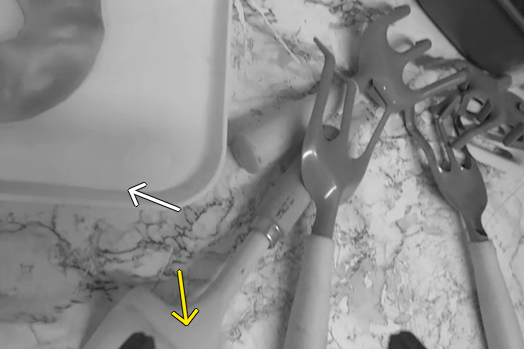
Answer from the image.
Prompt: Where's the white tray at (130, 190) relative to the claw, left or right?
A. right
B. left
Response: B.

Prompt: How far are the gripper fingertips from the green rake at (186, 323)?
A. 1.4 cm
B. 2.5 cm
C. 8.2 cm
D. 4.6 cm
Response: C.

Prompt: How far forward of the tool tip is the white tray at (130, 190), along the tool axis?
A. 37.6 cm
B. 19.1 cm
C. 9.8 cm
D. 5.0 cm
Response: C.

